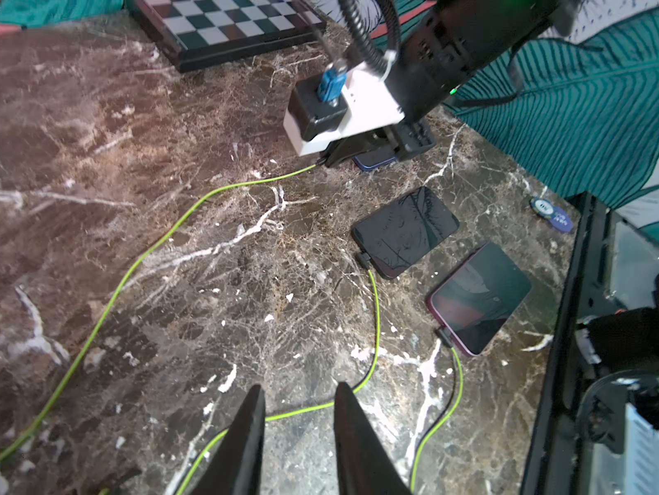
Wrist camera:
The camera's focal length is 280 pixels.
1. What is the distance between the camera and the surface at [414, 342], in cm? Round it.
30 centimeters.
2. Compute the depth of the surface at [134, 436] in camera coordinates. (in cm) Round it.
18 centimeters.
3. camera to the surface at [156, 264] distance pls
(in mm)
238 millimeters.
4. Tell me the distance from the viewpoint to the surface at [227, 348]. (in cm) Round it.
23 centimeters.
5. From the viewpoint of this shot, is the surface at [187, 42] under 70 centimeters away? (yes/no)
Yes.
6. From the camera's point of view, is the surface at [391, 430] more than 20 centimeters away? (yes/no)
Yes.
